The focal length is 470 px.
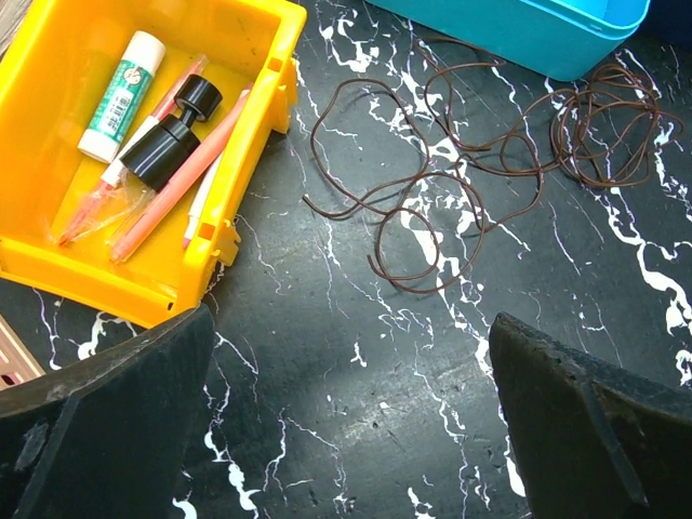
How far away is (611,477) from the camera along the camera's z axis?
0.253 feet

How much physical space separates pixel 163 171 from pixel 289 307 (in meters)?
0.108

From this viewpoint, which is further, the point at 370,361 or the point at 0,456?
the point at 370,361

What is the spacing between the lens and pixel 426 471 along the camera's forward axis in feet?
0.941

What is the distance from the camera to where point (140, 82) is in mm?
281

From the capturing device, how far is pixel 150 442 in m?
0.106

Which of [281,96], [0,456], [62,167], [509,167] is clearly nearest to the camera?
[0,456]

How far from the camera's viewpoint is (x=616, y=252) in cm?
31.8

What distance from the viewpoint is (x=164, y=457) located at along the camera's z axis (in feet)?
0.371

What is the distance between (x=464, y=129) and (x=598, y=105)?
0.340ft

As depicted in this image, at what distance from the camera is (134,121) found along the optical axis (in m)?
0.292

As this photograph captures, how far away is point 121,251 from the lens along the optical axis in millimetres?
273

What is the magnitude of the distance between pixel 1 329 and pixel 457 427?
0.276 m

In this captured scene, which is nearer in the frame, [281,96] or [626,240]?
[281,96]

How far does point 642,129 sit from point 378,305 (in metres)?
0.233

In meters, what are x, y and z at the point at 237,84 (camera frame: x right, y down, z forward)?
(-0.069, -0.112, 0.301)

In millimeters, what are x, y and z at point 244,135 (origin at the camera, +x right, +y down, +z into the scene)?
(-48, -59, 223)

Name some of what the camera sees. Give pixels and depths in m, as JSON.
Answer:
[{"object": "teal tray", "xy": [533, 32], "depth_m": 0.295}]
